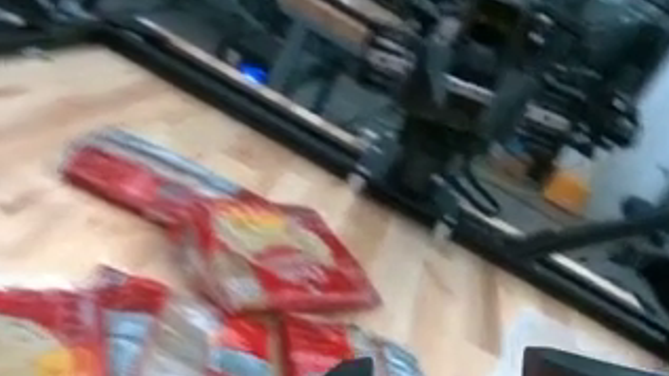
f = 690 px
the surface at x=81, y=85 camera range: 66 cm
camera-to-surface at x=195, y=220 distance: 48 cm
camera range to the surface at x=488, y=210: 78 cm
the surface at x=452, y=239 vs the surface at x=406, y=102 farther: The surface at x=452, y=239
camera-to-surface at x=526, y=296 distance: 72 cm
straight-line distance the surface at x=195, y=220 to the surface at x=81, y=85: 25 cm
